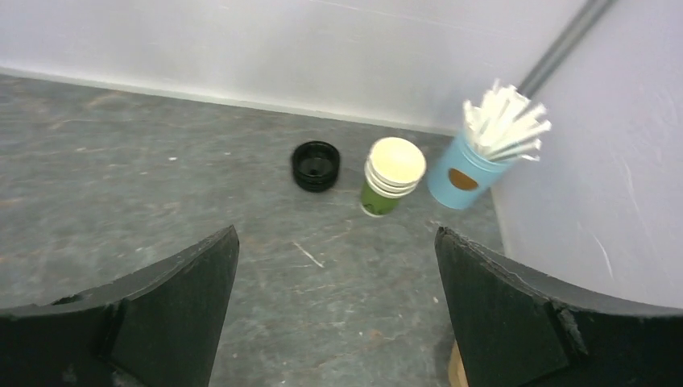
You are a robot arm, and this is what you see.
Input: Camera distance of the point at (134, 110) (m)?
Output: 0.68
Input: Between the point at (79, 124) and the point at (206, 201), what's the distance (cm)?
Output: 29
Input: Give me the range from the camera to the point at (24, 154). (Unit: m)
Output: 0.60
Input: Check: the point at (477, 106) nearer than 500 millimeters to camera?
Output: No.
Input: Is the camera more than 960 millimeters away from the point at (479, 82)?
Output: No.
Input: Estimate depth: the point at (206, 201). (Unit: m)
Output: 0.61
